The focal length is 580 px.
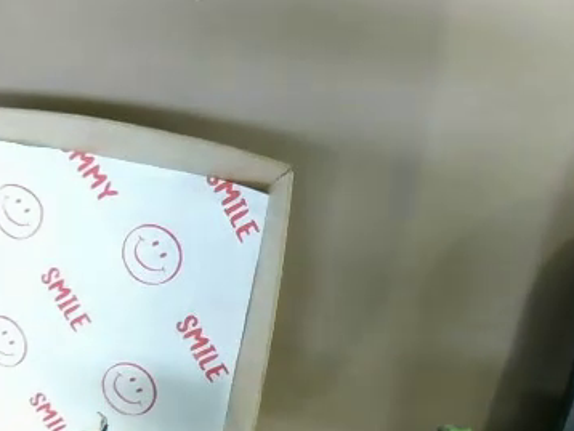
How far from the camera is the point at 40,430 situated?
0.17 metres

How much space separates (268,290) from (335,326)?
2.2cm

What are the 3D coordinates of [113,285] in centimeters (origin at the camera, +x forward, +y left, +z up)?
(16.6, 5.1, -2.0)

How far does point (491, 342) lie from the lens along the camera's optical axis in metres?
0.16

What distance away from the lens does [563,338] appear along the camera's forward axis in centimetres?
15.8

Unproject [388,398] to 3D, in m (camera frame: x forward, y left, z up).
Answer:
(0.164, -0.030, -0.053)

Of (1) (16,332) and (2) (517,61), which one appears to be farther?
(1) (16,332)

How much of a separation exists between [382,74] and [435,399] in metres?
0.10

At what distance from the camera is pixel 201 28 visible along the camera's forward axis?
15.6 centimetres

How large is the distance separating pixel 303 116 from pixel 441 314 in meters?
0.07

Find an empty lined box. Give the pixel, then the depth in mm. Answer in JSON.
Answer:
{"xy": [71, 321], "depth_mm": 169}

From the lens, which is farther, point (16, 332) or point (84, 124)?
point (16, 332)

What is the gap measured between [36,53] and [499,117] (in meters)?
0.14

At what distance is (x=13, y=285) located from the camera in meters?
0.17

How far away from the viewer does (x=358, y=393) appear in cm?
16.5

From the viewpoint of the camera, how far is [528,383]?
16.0 cm

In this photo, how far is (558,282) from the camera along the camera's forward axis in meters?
0.16
